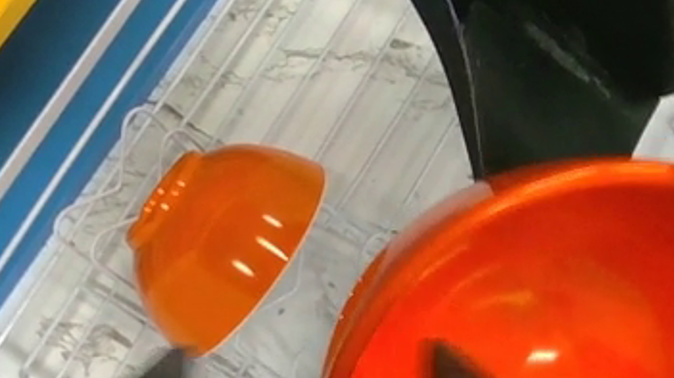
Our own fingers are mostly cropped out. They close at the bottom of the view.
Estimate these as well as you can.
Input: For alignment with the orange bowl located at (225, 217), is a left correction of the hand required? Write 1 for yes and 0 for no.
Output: 1
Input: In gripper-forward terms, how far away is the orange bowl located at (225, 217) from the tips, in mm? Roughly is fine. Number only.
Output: 153
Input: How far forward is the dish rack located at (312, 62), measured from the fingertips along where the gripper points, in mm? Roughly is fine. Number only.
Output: 325
